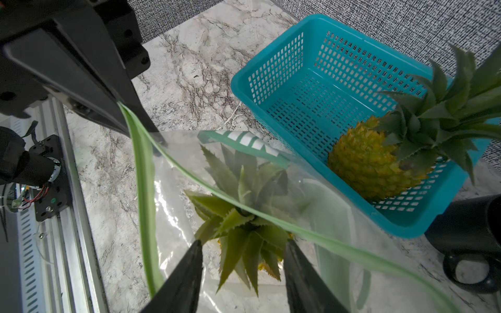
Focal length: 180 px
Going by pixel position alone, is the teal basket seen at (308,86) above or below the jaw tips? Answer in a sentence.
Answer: The teal basket seen at (308,86) appears above the jaw tips in the photo.
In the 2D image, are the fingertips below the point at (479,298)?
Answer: Nope.
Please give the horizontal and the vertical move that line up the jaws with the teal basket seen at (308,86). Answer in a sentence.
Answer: You point straight at the teal basket after moving 15.9 cm right and 2.9 cm up.
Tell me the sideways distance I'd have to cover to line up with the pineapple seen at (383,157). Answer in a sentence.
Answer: Lining my fingers up with the pineapple seen at (383,157) takes a sideways move of 17.0 cm right.
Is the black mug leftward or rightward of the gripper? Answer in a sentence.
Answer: To bring the tool in line with the black mug, nudge it right.
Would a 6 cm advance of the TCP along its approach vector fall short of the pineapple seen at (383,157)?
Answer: yep
